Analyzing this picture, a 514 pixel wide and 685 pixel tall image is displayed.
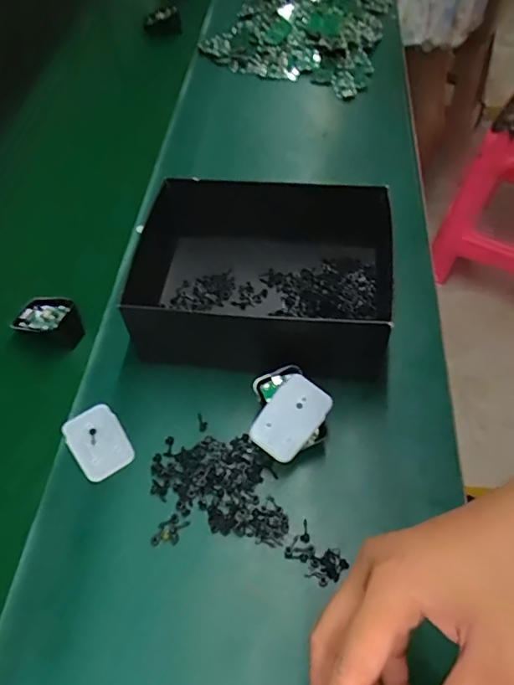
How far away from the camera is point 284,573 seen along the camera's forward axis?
0.398 metres

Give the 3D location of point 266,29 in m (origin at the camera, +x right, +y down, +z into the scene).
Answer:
(0.017, -0.554, 0.940)

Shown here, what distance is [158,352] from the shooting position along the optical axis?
19.61 inches

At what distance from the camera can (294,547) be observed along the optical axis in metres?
0.407

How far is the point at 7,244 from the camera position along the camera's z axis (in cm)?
65.3

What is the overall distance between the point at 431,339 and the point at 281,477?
7.71 inches

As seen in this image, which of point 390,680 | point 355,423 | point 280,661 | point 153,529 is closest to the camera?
point 390,680

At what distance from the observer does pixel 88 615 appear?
0.381m

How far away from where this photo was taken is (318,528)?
1.357 feet

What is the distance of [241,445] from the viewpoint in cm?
45.6

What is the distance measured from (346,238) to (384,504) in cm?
28.5

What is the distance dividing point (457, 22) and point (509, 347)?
3.027 ft

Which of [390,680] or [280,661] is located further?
[280,661]

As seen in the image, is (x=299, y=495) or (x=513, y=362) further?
(x=513, y=362)

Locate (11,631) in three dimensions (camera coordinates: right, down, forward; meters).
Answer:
(-0.173, 0.203, 0.373)

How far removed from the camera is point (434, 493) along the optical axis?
431mm

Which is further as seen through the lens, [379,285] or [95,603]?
[379,285]

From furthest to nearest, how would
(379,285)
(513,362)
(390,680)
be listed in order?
(513,362) > (379,285) > (390,680)

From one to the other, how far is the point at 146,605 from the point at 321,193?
1.316 feet

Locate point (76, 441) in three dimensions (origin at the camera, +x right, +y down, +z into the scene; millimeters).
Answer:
(-158, 87, 464)

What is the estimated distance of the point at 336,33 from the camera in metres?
0.911

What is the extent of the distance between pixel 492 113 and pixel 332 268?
236.4cm

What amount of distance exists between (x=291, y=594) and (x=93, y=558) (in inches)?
6.00
